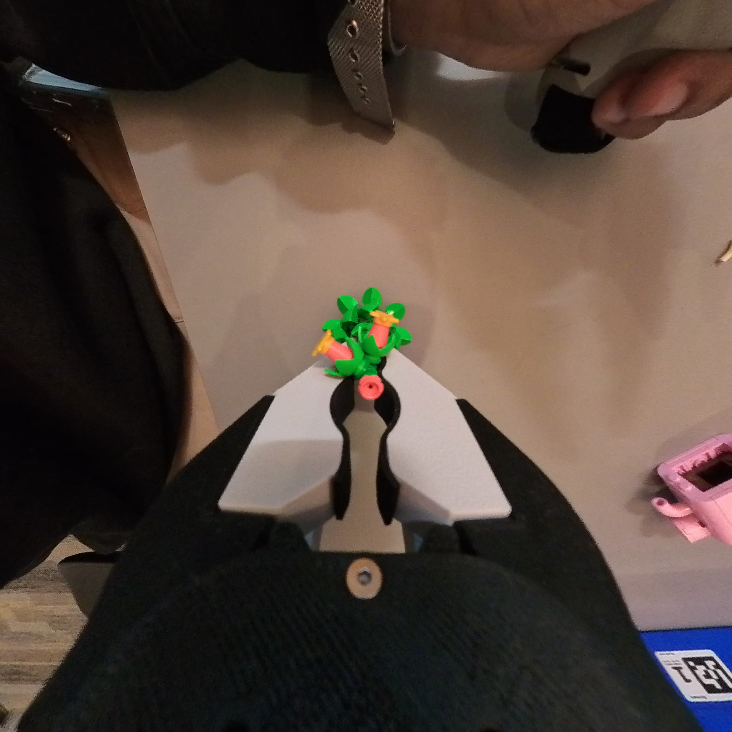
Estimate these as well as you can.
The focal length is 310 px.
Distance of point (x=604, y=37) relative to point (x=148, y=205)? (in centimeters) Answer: around 22.3 cm
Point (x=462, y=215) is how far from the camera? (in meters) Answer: around 0.171 m
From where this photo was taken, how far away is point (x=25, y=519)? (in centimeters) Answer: around 15.9 cm
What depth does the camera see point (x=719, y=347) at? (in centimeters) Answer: around 18.3 cm
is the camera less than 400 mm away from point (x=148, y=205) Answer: yes
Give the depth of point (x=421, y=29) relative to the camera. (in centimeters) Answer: around 11.2 cm
